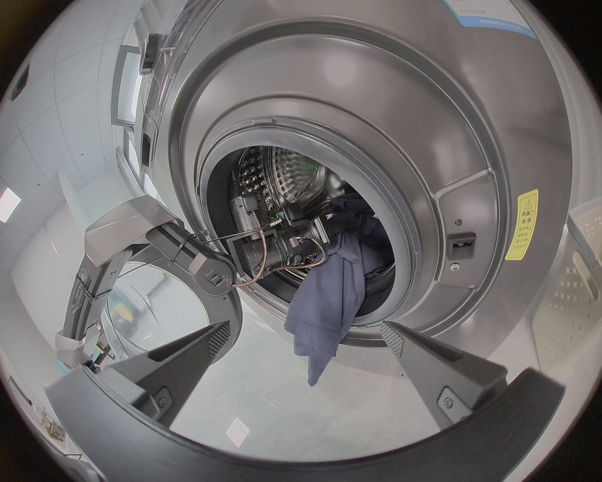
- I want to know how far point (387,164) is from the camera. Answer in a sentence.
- The depth is 92 mm.
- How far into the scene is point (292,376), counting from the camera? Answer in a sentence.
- The depth is 477 mm.
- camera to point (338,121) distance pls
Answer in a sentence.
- That's 89 mm.
